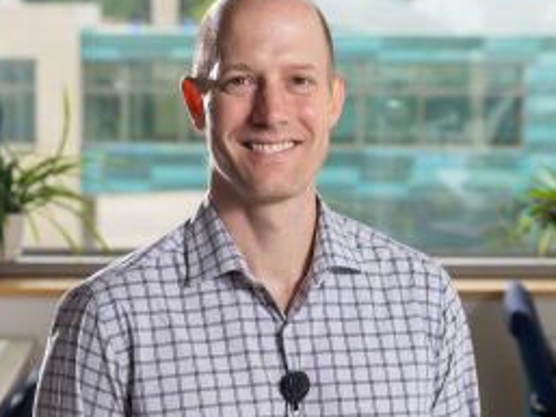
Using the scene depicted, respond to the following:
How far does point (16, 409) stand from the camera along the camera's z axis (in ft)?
13.6

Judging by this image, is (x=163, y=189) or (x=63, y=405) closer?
(x=63, y=405)

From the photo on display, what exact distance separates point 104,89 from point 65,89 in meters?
0.11

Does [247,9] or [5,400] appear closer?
[247,9]

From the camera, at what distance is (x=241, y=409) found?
2.02 meters

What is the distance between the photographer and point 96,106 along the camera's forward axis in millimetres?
5375

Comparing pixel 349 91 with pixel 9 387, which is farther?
pixel 349 91

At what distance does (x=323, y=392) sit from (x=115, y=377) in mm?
233

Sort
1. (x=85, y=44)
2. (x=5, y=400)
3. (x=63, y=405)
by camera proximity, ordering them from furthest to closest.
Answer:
(x=85, y=44)
(x=5, y=400)
(x=63, y=405)

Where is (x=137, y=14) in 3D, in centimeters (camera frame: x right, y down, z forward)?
(-41, -56, 537)

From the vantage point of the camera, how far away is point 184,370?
2.01 m

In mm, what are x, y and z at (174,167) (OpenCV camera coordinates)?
(-305, -121, 5438)

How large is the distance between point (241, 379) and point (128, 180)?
11.2 feet

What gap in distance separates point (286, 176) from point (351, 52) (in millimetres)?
3414

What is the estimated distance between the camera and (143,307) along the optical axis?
2.03 meters

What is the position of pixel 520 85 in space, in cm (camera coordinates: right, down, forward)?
(71, -36, 542)

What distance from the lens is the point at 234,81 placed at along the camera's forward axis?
6.57ft

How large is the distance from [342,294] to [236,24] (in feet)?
1.10

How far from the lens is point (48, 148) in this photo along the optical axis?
5.38 metres

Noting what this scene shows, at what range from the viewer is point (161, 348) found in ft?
6.62

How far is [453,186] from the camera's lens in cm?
544

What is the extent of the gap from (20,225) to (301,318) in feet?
10.7

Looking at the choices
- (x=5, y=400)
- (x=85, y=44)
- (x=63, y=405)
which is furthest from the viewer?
(x=85, y=44)
